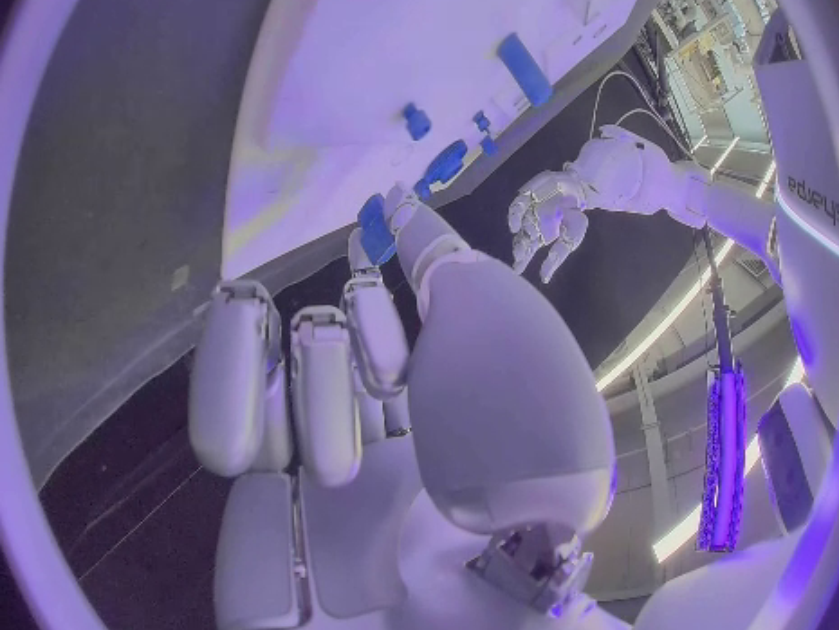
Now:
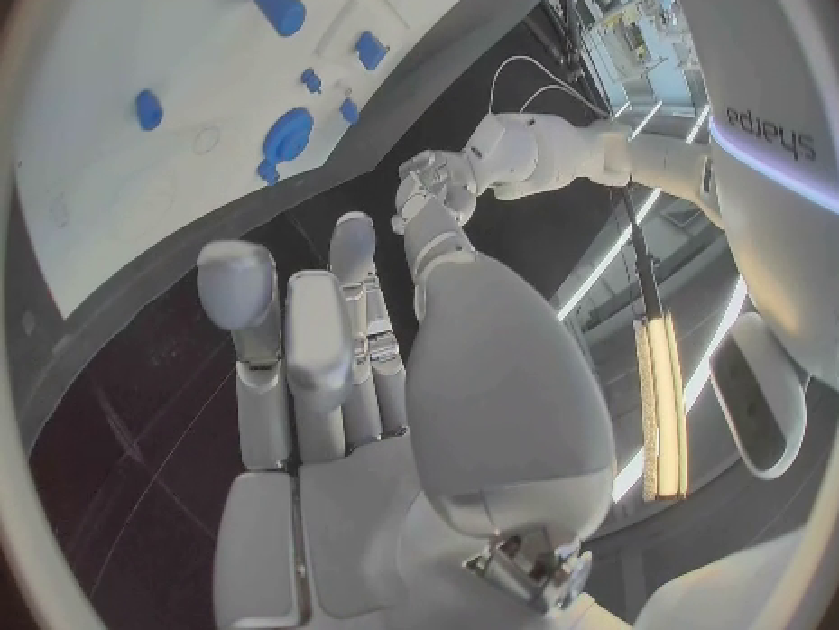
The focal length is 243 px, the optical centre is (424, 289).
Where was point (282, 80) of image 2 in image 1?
[463, 118]
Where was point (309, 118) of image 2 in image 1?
[465, 149]
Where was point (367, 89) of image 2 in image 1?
[502, 126]
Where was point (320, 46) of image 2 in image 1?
[497, 94]
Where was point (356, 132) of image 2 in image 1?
[480, 160]
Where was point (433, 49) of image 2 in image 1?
[553, 96]
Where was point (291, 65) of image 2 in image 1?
[473, 107]
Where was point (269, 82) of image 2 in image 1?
[458, 117]
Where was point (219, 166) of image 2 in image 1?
[396, 178]
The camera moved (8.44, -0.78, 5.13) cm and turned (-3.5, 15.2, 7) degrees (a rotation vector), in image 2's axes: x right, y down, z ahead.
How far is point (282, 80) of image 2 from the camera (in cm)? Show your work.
Same point in image 1: (463, 118)
Lens distortion: too large to triangulate
Estimated depth ≈ 15.3 cm
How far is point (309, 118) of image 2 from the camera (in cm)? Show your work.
Same point in image 1: (465, 149)
Lens distortion: too large to triangulate
Estimated depth ≈ 21.9 cm
